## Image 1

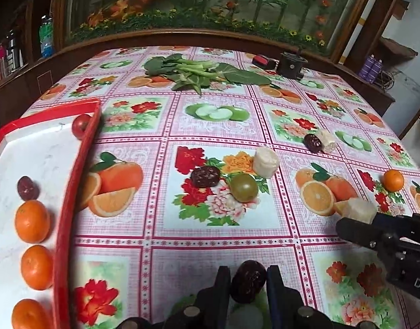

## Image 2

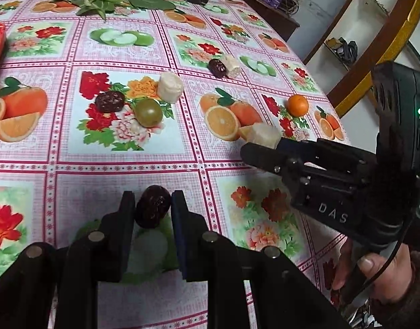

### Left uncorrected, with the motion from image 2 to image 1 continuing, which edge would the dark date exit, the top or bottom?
Bottom

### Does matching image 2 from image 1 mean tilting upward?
No

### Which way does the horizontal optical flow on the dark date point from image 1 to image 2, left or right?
Left

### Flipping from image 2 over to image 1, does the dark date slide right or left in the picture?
Right

